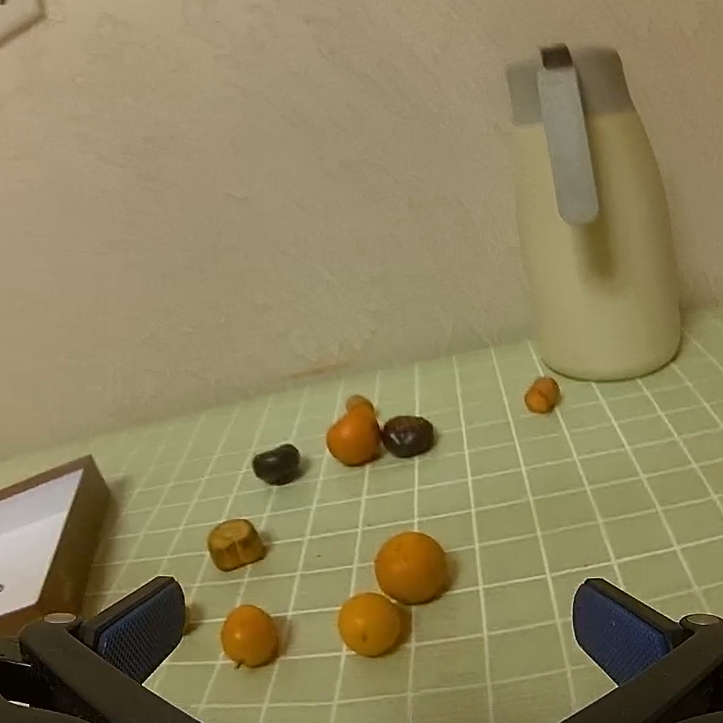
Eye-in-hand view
Query: If the cream thermos jug were slid straight up to the top edge of the photo, would it still be in the right half?
Result: Yes
Query: Shooting from very close at one fixed distance, which of the orange fruit at pixel <410, 566> or the cream thermos jug would need fewer photos stitched together to cover all of it?
Result: The orange fruit
Query: If the camera pans left, does the cream thermos jug leave the frame later or earlier than whatever is at the centre right now?
Result: Earlier
Query: If you spun the picture half a turn, which of the cream thermos jug or the small orange at pixel <251, 638> would sit higher in the frame?
Result: The small orange
Query: For the sentence 'the orange fruit at pixel <410, 566> is ___ than the cream thermos jug', which word would give a correct statement, bigger or smaller?
Result: Smaller
Query: The small orange at pixel <251, 638> sits toward which compass direction, east or west, if this photo was taken with the camera level and looking south?
Result: East
